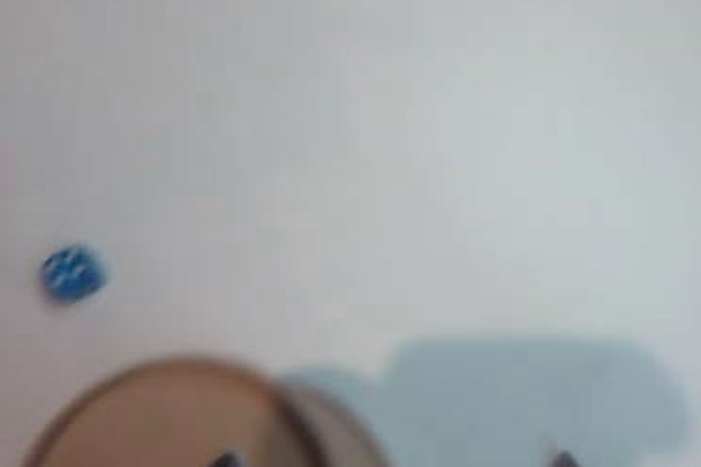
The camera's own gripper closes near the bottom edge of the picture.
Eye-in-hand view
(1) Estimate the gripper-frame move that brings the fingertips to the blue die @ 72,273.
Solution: Left by 0.104 metres, then down by 0.076 metres, then forward by 0.113 metres.
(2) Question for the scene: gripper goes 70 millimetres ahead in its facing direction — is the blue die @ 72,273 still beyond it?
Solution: Yes.
